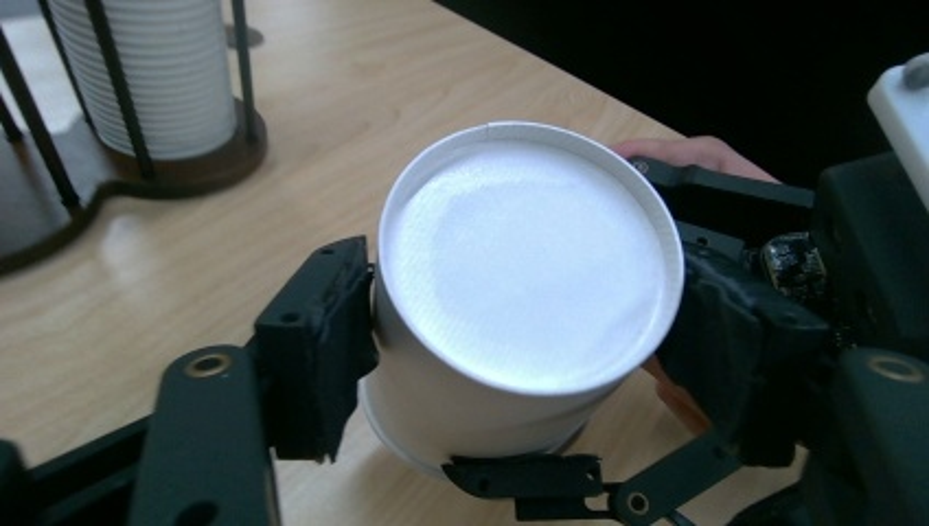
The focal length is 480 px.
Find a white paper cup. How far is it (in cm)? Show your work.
Pixel: (531, 279)
Edge pixels: (375, 286), (671, 319)
Size in pixels = √((671 − 375)² + (319 − 286)²) = 298 px
Real size ≈ 5.1 cm
Distance from the camera = focal length × real size ÷ size in pixels = 480 × 5.1 ÷ 298 = 8.2 cm
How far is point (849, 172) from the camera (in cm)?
10.2
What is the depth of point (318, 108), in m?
0.360
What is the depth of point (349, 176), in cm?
31.4
